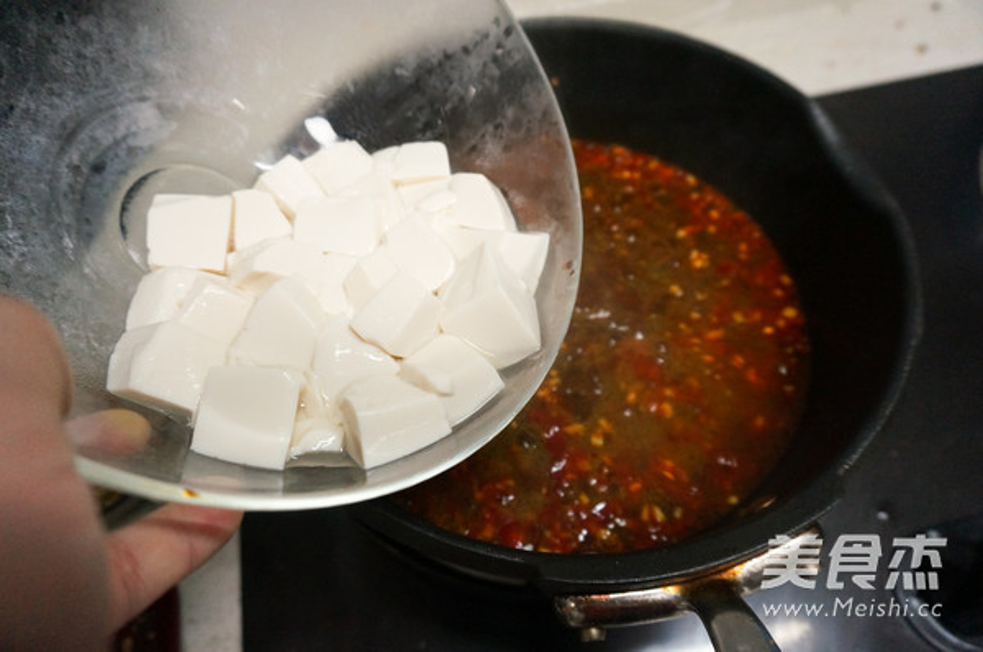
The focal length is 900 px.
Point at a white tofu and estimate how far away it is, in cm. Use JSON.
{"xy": [490, 308], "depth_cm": 26.0}
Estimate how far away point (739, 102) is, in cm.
37.5
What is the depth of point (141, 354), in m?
0.239
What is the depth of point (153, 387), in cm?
23.8
